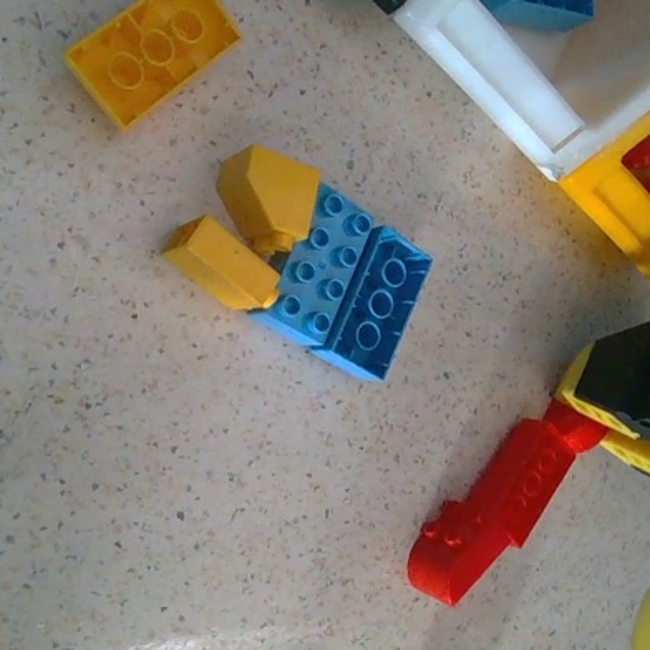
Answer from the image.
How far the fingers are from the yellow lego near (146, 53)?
Approx. 21.7cm
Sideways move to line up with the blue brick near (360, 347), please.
2.1cm to the right
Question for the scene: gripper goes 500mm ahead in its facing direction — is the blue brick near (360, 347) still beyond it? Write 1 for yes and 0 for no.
0
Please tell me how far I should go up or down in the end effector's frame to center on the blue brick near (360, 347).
4.5cm down
